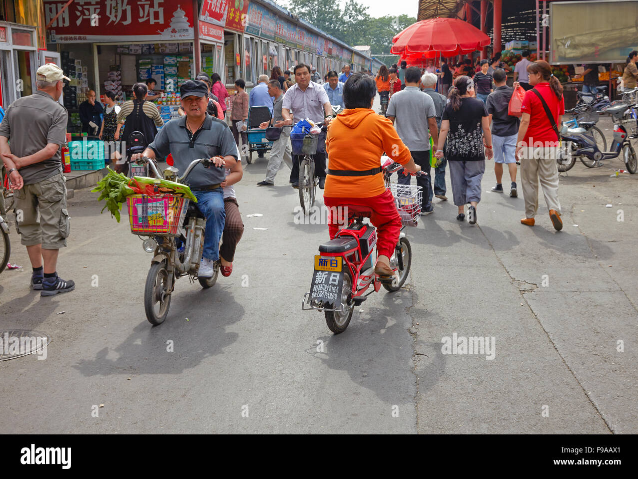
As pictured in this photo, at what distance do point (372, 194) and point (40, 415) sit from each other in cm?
269

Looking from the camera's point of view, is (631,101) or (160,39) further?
(160,39)

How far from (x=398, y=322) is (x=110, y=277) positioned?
3053 mm

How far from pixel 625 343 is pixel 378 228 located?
6.56 feet

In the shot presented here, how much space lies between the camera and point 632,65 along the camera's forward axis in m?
19.3

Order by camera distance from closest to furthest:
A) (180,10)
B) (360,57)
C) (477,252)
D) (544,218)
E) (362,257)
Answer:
1. (362,257)
2. (477,252)
3. (544,218)
4. (180,10)
5. (360,57)

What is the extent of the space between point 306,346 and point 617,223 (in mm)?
5484

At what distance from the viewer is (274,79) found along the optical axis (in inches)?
613

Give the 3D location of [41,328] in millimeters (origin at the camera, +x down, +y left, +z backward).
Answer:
(700, 2178, -5482)

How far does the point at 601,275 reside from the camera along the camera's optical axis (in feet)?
21.9

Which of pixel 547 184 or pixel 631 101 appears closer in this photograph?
pixel 547 184

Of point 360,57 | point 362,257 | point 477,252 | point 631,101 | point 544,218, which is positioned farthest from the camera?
point 360,57

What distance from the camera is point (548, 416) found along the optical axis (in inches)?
151

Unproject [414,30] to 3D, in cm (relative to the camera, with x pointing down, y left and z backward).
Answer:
(-596, -272, -1996)

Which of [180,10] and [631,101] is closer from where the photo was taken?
[631,101]

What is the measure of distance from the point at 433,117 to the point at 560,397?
17.9ft

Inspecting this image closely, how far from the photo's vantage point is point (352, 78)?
5.16 metres

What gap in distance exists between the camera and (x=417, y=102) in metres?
9.03

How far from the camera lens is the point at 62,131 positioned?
6.26m

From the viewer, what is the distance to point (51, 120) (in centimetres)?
622

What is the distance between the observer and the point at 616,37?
21399 millimetres

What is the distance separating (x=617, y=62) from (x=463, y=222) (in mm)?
15426

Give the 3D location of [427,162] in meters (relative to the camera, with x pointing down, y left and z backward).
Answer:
(-1.02, -1.44, -9.24)
